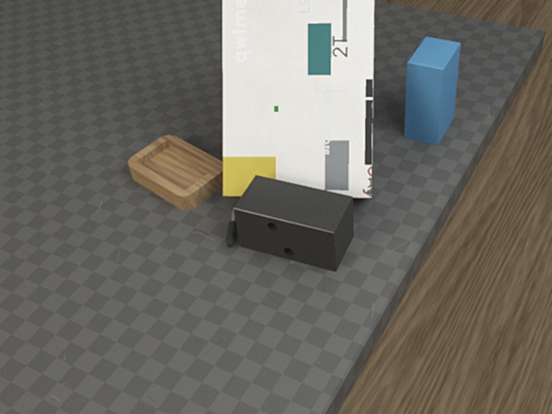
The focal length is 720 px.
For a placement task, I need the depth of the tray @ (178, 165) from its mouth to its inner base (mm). Approx. 8 mm.
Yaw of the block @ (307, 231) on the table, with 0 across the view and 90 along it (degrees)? Approx. 24°.
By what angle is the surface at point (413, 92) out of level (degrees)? Approx. 90°.
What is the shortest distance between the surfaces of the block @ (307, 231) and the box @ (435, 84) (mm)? Approx. 140 mm.
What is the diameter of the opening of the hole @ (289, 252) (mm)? Approx. 9 mm.
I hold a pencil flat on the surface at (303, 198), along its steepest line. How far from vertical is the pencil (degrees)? Approx. 90°.
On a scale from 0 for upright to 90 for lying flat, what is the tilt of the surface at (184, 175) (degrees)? Approx. 90°.
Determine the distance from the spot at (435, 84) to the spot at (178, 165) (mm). Approx. 248 mm.
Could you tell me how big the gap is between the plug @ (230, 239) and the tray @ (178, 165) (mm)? Approx. 33 mm.
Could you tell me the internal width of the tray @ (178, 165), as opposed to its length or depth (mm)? Approx. 40 mm.
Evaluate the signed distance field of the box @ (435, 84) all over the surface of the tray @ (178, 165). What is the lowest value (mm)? Approx. 175 mm.
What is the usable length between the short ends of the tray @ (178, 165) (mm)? Approx. 69 mm.
